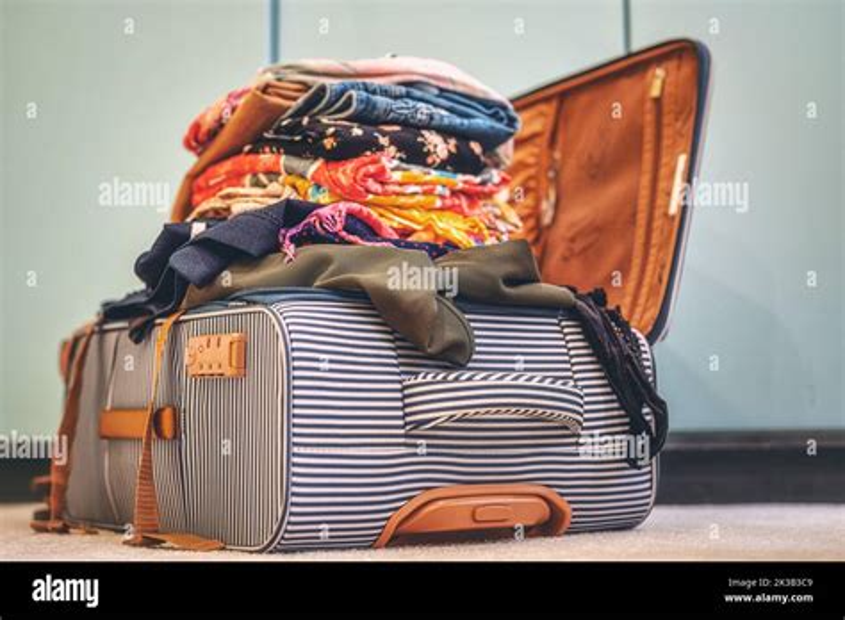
The span of the folded shirt @ column 400, row 294 along its longest direction is 0.38 meters.
